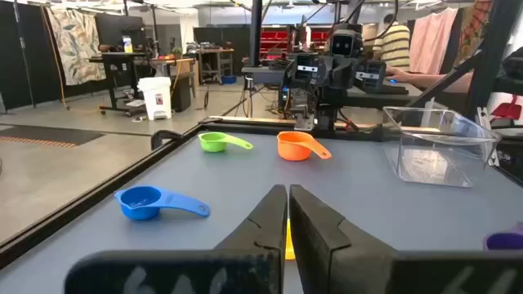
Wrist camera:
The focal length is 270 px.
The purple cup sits 38.7 cm from the gripper's fingertips.
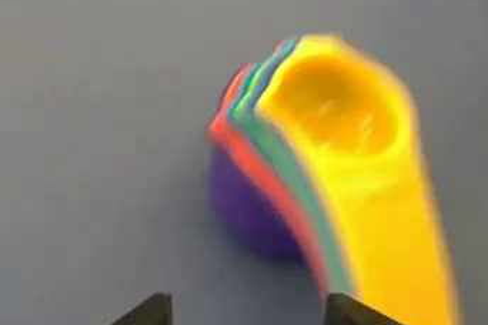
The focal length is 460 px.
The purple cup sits 9.0 cm from the gripper's fingertips.
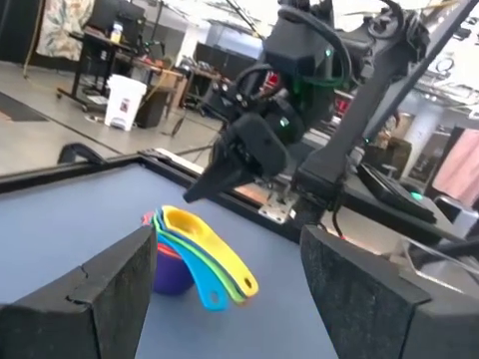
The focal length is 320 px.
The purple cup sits 24.3 cm from the gripper's fingertips.
